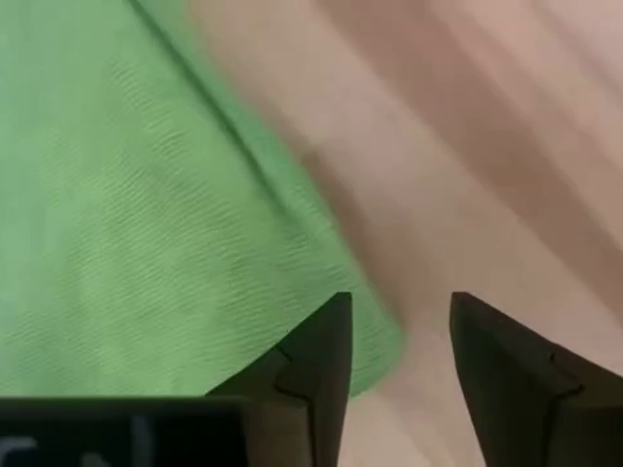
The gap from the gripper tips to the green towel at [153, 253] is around 10.2 cm.
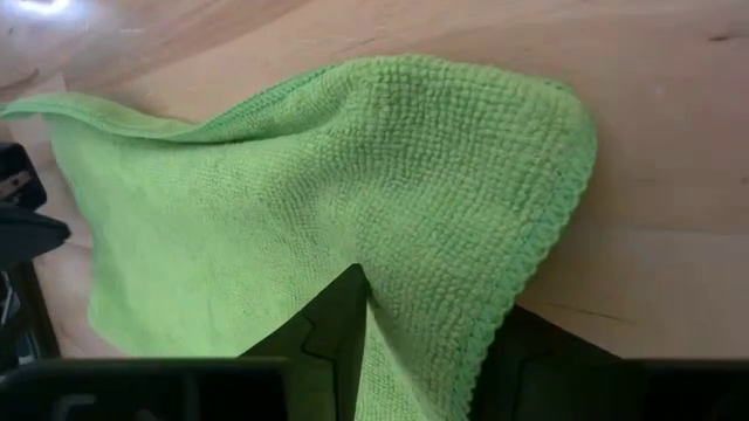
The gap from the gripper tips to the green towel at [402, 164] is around 3.3 cm.
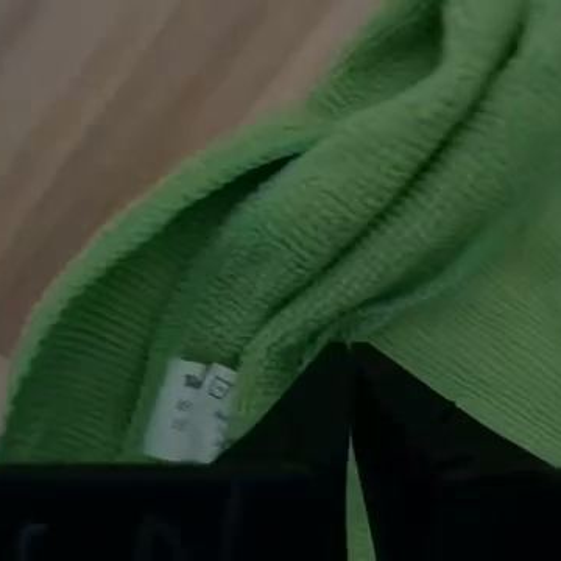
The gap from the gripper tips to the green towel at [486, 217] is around 4.4 cm.
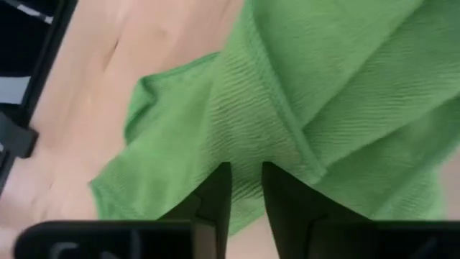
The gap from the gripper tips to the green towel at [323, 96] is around 4.8 cm.
